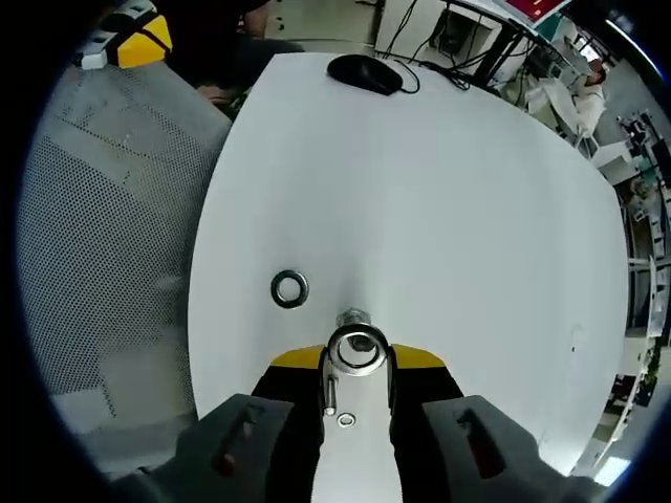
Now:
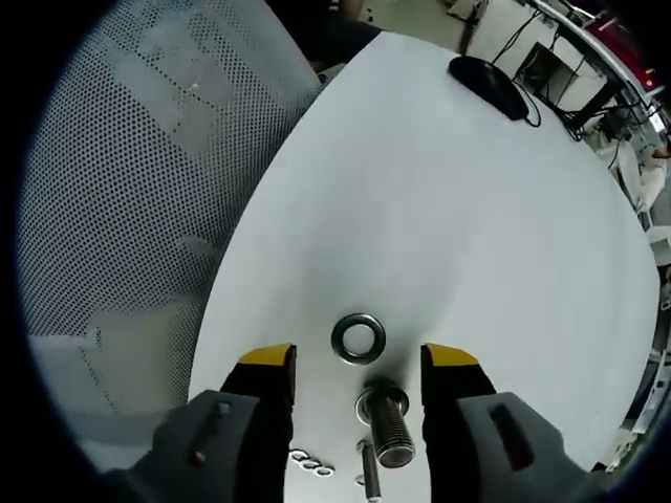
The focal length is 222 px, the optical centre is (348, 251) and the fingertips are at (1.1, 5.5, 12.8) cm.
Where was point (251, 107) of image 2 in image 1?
[177, 148]
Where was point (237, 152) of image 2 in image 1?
[178, 189]
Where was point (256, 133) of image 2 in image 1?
[189, 169]
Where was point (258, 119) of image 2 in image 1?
[187, 157]
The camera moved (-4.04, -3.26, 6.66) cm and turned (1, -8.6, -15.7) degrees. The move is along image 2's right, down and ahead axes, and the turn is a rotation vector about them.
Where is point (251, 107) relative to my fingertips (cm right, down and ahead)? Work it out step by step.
Same point in image 1: (177, 148)
Lens distortion: too large to triangulate
Depth by eye: about 14.8 cm
Right of the camera: about -8.4 cm
Down from the camera: about -12.4 cm
Offset = (right, down, depth) - fingertips = (-8.4, -12.4, 14.8) - (1.1, 5.5, 12.8) = (-9.5, -17.9, 2.0) cm
Between the fingers? no
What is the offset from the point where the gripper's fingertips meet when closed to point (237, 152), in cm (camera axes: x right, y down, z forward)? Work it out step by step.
Same point in image 1: (178, 189)
Lens distortion: too large to triangulate
Depth by eye: about 15.9 cm
Right of the camera: about -9.5 cm
Down from the camera: about -8.4 cm
Offset = (right, down, depth) - fingertips = (-9.5, -8.4, 15.9) - (1.1, 5.5, 12.8) = (-10.6, -13.9, 3.1) cm
Between the fingers? no
